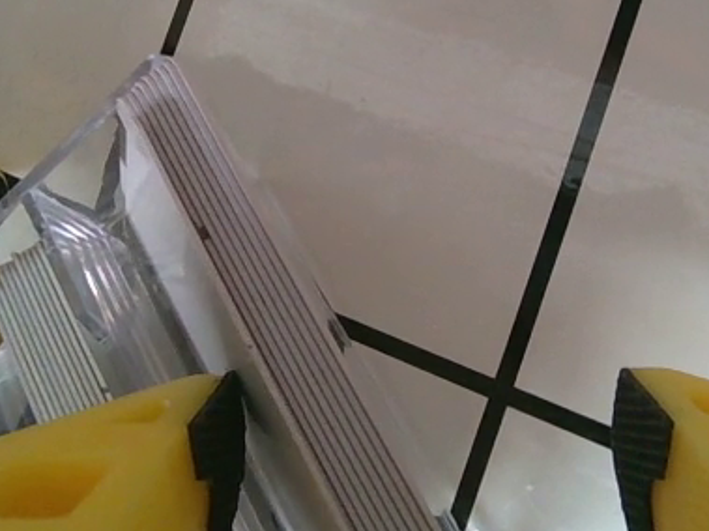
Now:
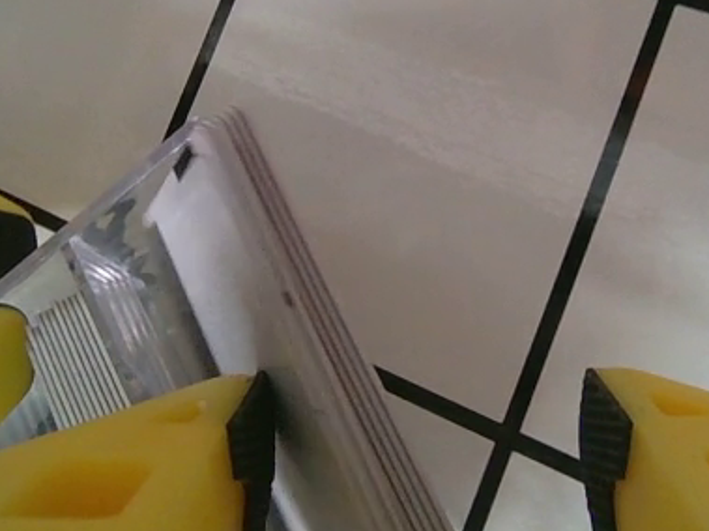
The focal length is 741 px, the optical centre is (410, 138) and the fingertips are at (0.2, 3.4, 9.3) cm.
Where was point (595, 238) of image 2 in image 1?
[586, 182]
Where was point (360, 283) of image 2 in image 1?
[343, 239]
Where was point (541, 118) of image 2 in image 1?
[525, 61]
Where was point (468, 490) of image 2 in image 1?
[462, 449]
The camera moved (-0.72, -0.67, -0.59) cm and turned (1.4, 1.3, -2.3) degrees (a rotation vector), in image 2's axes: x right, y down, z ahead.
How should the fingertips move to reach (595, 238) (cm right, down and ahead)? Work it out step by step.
Same point in image 1: (586, 182)
Lens distortion: small
With the camera's turn undone = (586, 182) rotated by (-1.4, -1.3, 2.3) degrees = (566, 207)
Shift in y = 207 - 238 = -31 px
Pixels from centre = 207 - 138 = 69 px
Depth = (focal length × move down - pixels from centre × move ahead) / shift = (741 × (-0.67) - 69 × (-0.59)) / (-31) = (-496.47 - (-40.71)) / (-31) = -455.76 / (-31) = 14.7 cm
Right of the camera = (x - centre x) × depth / focal length = (595 - 410) × 14.7 / 741 = 3.7 cm
Down from the camera = (y - centre y) × depth / focal length = (238 - 138) × 14.7 / 741 = 2.0 cm
Offset = (right, down, depth) - fingertips = (3.7, 2.0, 14.7) - (0.2, 3.4, 9.3) = (3.5, -1.4, 5.4) cm
Between the fingers? no
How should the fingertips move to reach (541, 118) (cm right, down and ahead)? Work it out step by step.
Same point in image 1: (525, 61)
Lens distortion: small
With the camera's turn undone = (525, 61) rotated by (-1.4, -1.3, 2.3) degrees = (510, 84)
Shift in y = 84 - 118 = -34 px
Pixels from centre = 84 - 138 = -54 px
Depth = (focal length × move down - pixels from centre × move ahead) / shift = (741 × (-0.67) - (-54) × (-0.59)) / (-34) = (-496.47 - 31.86) / (-34) = -528.33 / (-34) = 15.5 cm
Right of the camera = (x - centre x) × depth / focal length = (541 - 410) × 15.5 / 741 = 2.7 cm
Down from the camera = (y - centre y) × depth / focal length = (118 - 138) × 15.5 / 741 = -0.4 cm
Offset = (right, down, depth) - fingertips = (2.7, -0.4, 15.5) - (0.2, 3.4, 9.3) = (2.5, -3.8, 6.2) cm
Between the fingers? no
